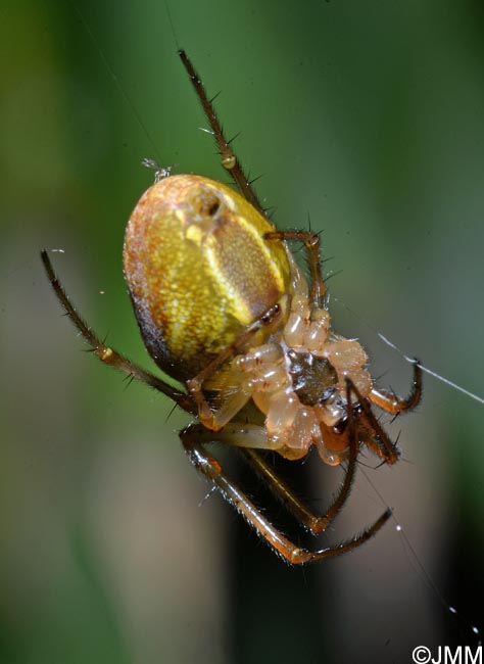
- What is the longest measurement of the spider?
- 0.5in
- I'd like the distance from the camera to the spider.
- 1.0in
